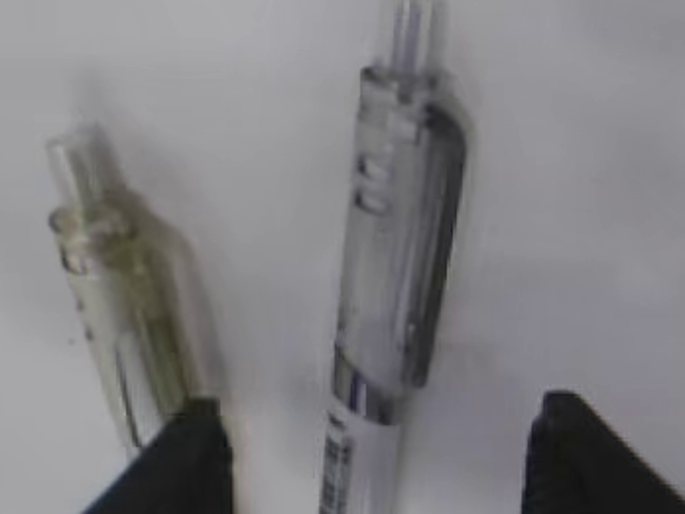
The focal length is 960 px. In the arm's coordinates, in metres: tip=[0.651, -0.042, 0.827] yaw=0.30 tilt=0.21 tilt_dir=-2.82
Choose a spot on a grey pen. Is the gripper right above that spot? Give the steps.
Grey pen: at (382, 436)
Going straight down, the gripper lands at: (402, 326)
Gap right in the picture ≈ -0.002 m
Gap up in the picture ≈ -0.018 m
Picture right, in the arm's axes = (cos(yaw), sin(yaw)) = (cos(0.30), sin(0.30)) = (0.955, 0.296)
Picture up, in the arm's axes = (-sin(yaw), cos(yaw)) = (-0.296, 0.955)
Move = gap right · picture right + gap up · picture up = -0.002 · (0.955, 0.296) + (-0.018) · (-0.296, 0.955) = (0.003, -0.018) m
Target = tip + move = (0.651, -0.042) + (0.003, -0.018) = (0.654, -0.060) m
Distance to move = √(0.003² + (-0.018)²) = 0.018 m
Lined up (within 0.02 m)? 0.018 < 0.02, so yes
